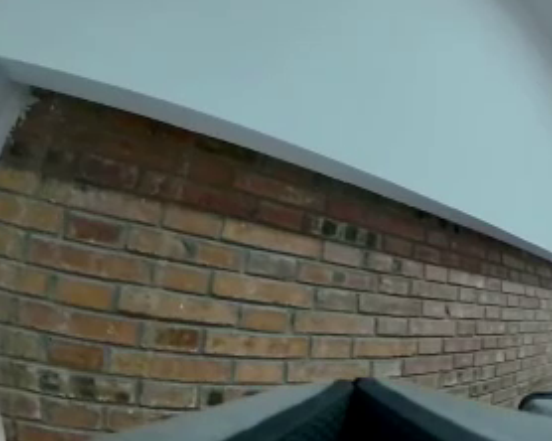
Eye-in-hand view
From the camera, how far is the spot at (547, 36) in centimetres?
around 143.6 centimeters
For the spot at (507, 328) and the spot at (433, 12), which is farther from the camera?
the spot at (507, 328)
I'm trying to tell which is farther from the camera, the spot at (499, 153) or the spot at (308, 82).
the spot at (499, 153)
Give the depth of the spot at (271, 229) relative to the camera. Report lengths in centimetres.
around 68.2 centimeters
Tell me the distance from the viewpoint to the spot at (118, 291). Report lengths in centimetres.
around 55.9 centimeters
